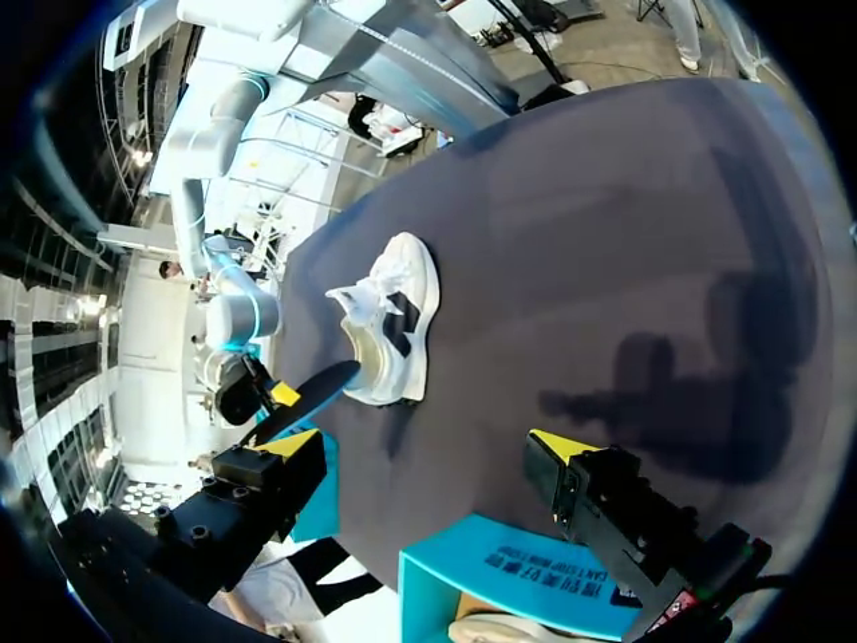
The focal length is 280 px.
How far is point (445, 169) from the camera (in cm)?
48.5
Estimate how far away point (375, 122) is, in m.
2.014
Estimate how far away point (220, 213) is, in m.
3.479
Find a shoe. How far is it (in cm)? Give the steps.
Position in the image: (391, 307)
Edge pixels: (376, 258), (403, 398)
Size in pixels = √((403 − 376)² + (398 − 258)²) = 143 px
True size ≈ 22.7 cm
Depth = focal length × true size / size in pixels = 280 × 22.7 / 143 = 44.4 cm
